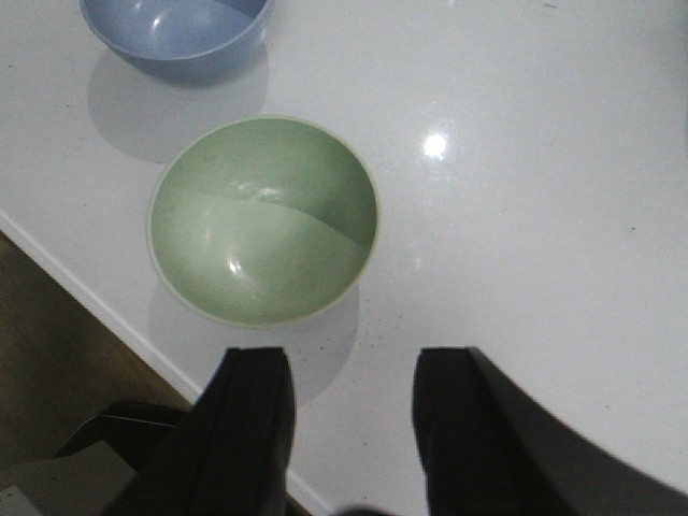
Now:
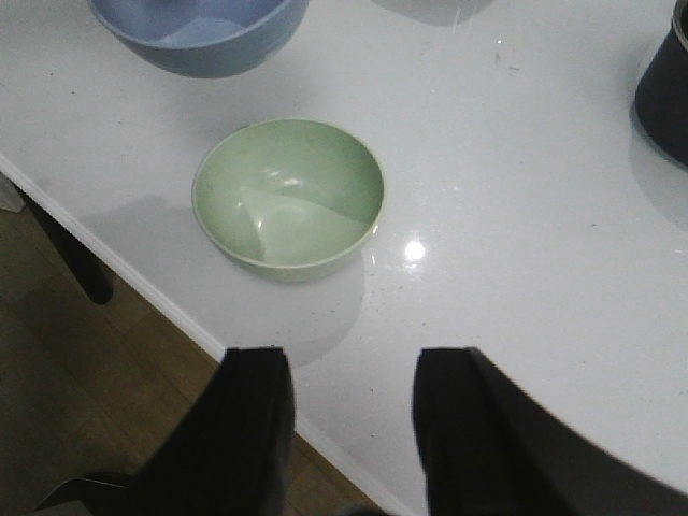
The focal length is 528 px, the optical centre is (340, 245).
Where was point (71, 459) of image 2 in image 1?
[96, 390]
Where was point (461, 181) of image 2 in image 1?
[476, 171]
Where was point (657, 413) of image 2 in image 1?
[687, 464]
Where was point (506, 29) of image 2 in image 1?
out of view
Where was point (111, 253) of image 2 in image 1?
[71, 280]
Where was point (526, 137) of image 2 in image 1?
[557, 105]
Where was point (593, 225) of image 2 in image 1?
[633, 225]
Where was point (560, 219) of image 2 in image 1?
[593, 219]
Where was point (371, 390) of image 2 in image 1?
[366, 444]
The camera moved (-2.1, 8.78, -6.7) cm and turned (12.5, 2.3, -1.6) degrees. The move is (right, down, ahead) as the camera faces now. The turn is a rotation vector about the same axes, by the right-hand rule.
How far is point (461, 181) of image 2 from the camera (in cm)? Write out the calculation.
Match in image 1: (476, 171)
Lens distortion: small
Corrected for the turn = (476, 171) rotated by (-12.5, -2.3, 1.6) degrees = (453, 290)
Disparity in y = 290 − 181 = 109 px
Pixels from centre = 290 − 245 = 45 px
Depth = (focal length × move down − pixels from centre × move ahead) ÷ disparity = (528 × 8.78 − 45 × (-6.7)) ÷ 109 = (4635.84 − (-301.5)) ÷ 109 = 4937.34 ÷ 109 = 45.3 cm
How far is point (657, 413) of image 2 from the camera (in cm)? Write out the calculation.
Match in image 1: (687, 464)
Lens distortion: small
Corrected for the turn = (687, 464) rotated by (-12.5, -2.3, 1.6) degrees = (691, 617)
Disparity in y = 617 − 413 = 204 px
Pixels from centre = 617 − 245 = 372 px
Depth = (focal length × move down − pixels from centre × move ahead) ÷ disparity = (528 × 8.78 − 372 × (-6.7)) ÷ 204 = (4635.84 − (-2492.4)) ÷ 204 = 7128.24 ÷ 204 = 34.9 cm
